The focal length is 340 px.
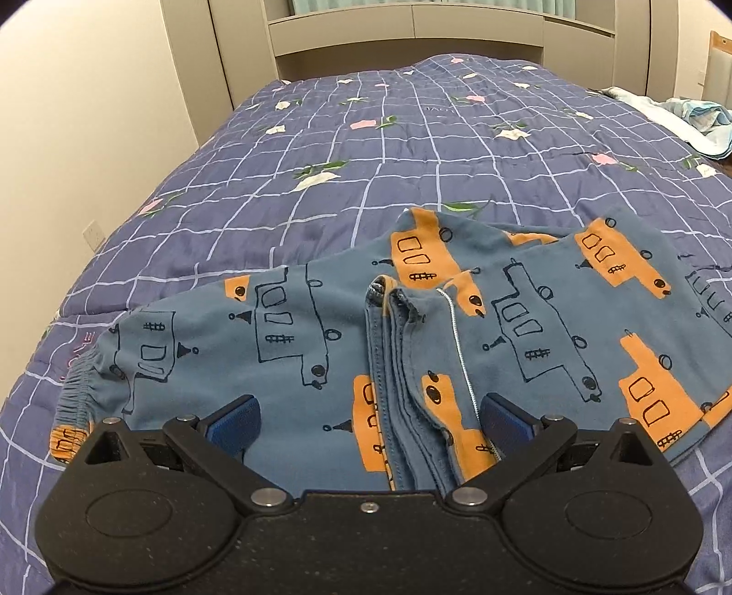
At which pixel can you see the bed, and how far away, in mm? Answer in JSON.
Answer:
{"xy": [412, 151], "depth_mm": 384}

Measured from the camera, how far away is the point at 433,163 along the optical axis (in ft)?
1.158

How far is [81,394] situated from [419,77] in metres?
1.064

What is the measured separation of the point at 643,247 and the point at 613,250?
0.025 metres

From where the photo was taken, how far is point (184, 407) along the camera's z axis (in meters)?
0.151

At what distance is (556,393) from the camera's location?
0.482 feet

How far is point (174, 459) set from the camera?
0.077 metres

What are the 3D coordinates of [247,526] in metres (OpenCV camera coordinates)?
(-0.022, 0.038, 0.051)

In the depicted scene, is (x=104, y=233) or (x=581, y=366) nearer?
(x=581, y=366)

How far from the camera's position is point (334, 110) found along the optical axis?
582mm

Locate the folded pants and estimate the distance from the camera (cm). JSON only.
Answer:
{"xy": [458, 330], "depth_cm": 17.9}

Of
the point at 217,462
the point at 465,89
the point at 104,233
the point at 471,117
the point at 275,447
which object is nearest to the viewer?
the point at 217,462

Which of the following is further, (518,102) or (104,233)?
(104,233)

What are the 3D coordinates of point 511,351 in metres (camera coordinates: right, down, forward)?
(0.074, 0.019, 0.167)

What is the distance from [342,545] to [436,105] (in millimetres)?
684

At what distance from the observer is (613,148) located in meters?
0.356

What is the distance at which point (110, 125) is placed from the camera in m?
0.919

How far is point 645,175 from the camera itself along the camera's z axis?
28.6 centimetres

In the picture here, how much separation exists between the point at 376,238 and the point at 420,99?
53.6cm
